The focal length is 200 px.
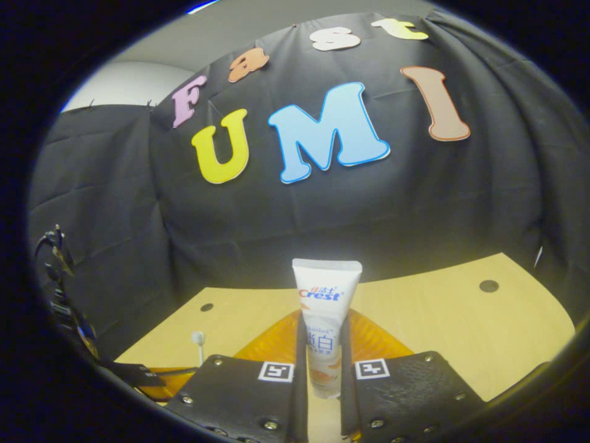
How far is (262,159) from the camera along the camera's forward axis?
654 millimetres

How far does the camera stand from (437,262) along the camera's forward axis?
464mm

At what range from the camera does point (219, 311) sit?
514mm

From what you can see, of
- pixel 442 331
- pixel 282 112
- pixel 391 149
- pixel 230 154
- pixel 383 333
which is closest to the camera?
pixel 383 333

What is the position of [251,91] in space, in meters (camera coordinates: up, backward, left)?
(0.626, -0.654, 0.209)

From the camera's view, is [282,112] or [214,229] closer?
[282,112]

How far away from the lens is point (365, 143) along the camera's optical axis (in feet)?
1.616

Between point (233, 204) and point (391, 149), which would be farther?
point (233, 204)

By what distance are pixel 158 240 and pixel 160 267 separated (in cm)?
15.1

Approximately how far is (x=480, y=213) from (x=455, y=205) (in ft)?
0.322

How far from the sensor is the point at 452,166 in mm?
399

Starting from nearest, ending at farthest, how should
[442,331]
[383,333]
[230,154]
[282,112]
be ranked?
1. [383,333]
2. [442,331]
3. [282,112]
4. [230,154]

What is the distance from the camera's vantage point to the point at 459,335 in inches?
7.65

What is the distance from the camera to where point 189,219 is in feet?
2.603

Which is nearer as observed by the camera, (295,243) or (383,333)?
(383,333)

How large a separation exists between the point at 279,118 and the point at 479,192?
0.699m

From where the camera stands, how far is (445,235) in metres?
0.443

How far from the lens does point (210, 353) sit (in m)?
0.327

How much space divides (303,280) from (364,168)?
1.589 feet

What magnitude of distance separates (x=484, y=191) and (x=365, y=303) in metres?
0.504

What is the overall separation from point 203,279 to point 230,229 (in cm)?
32.8

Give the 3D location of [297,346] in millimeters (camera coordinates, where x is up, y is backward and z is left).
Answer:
(-79, -90, 2)

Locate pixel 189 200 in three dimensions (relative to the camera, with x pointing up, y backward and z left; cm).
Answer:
(10.5, -78.3, 47.1)
